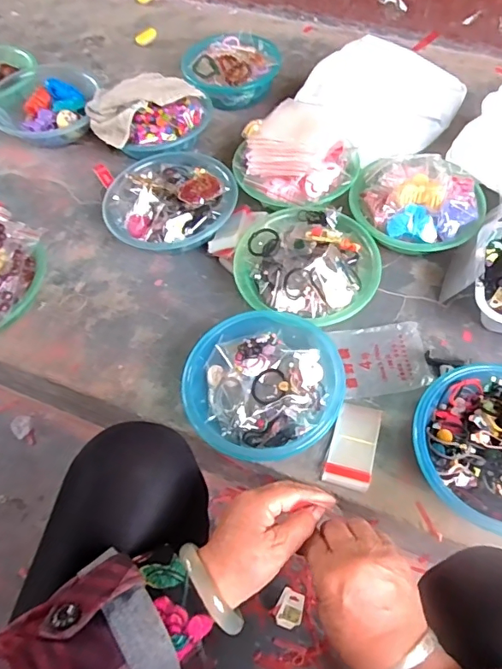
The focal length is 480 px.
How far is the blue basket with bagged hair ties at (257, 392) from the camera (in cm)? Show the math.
Edges: (180, 386), (345, 386)
True size ≈ 24.4 cm
Size in the image = 345 - 180 = 165 px
Distance from the camera = focal length × true size / size in the image = 480 × 24.4 / 165 = 71.0 cm
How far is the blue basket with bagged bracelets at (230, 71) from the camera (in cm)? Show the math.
Edges: (180, 66), (280, 66)
True size ≈ 23.7 cm
Size in the image = 280 - 180 = 100 px
Distance from the camera = focal length × true size / size in the image = 480 × 23.7 / 100 = 113.8 cm
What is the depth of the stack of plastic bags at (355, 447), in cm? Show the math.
Edges: (362, 405), (343, 487)
True size ≈ 12.1 cm
Size in the image = √((362 - 343)² + (487 - 405)²) = 84 px
Distance from the camera = focal length × true size / size in the image = 480 × 12.1 / 84 = 69.1 cm
